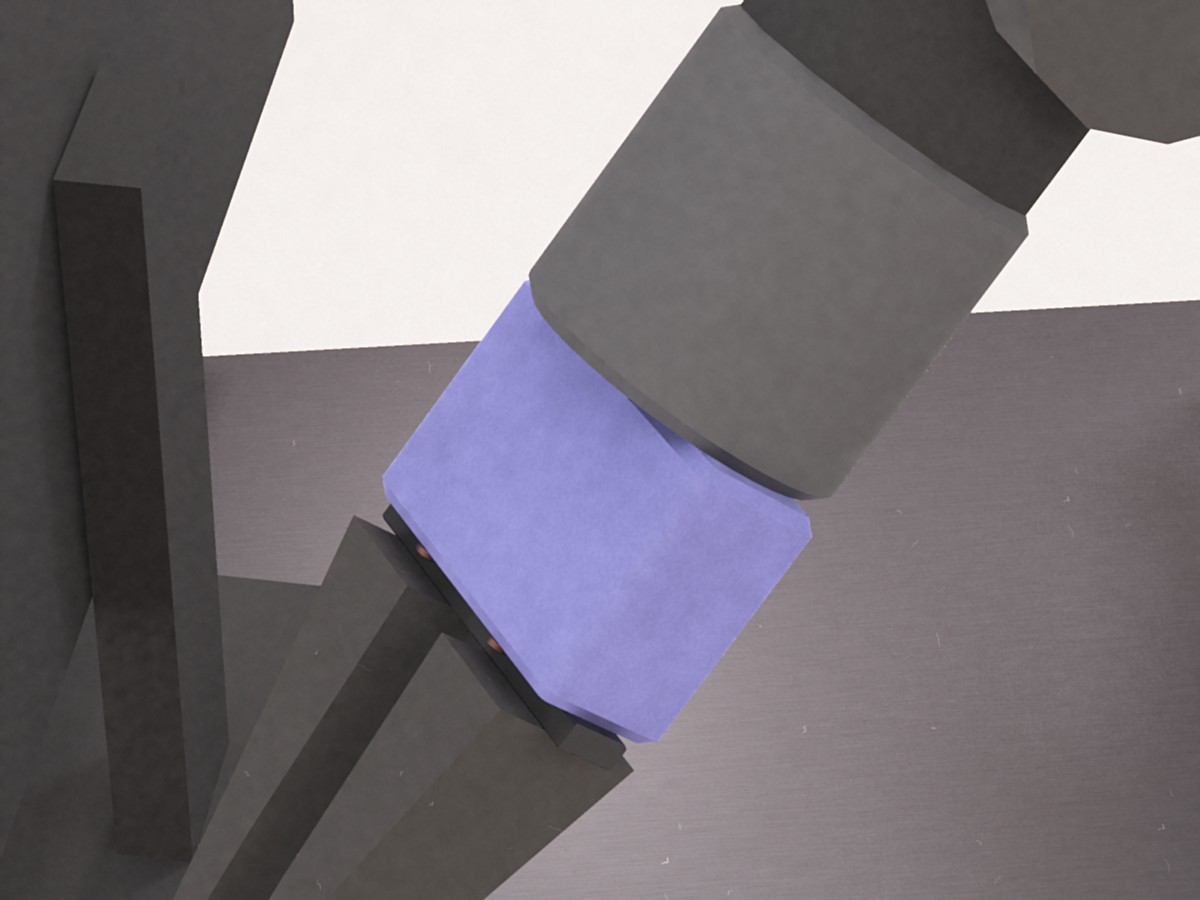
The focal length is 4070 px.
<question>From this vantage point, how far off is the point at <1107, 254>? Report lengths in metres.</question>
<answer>Its depth is about 2.58 metres.</answer>
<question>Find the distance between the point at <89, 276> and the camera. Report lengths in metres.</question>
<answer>1.16 metres.</answer>
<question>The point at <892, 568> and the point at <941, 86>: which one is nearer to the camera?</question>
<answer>Going with the point at <941, 86>.</answer>
